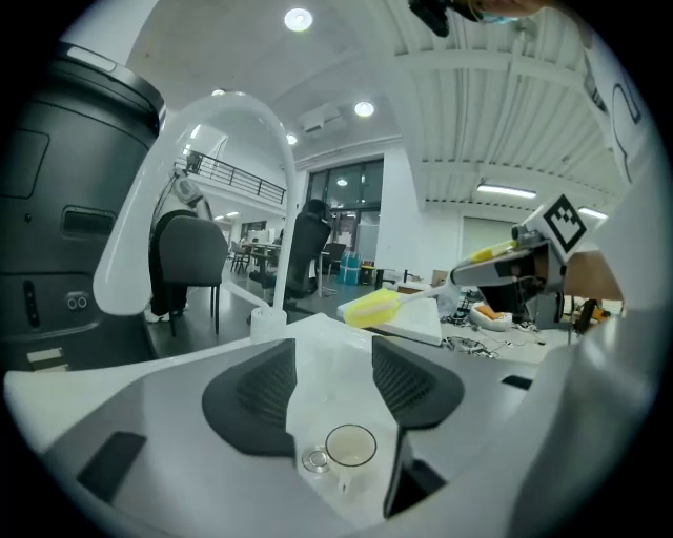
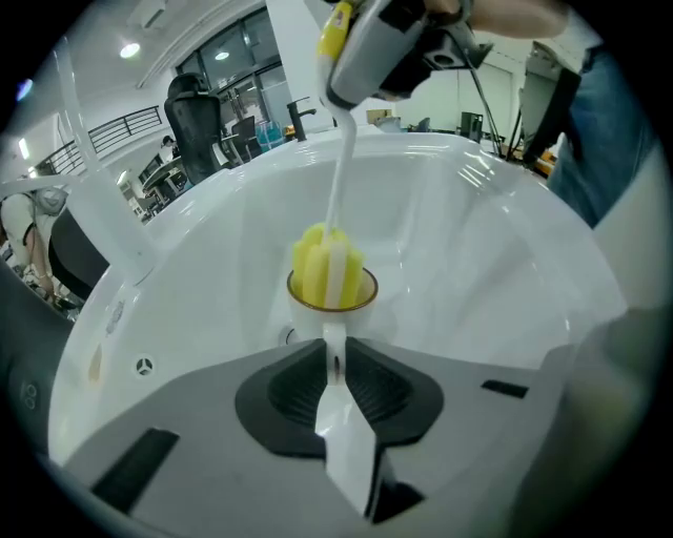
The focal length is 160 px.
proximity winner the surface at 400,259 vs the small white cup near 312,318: the small white cup near 312,318
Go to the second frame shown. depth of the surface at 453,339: 0.13 meters
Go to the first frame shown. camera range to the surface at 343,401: 0.32 meters
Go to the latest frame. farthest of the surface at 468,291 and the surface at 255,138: the surface at 255,138
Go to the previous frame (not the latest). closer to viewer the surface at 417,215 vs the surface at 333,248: the surface at 333,248
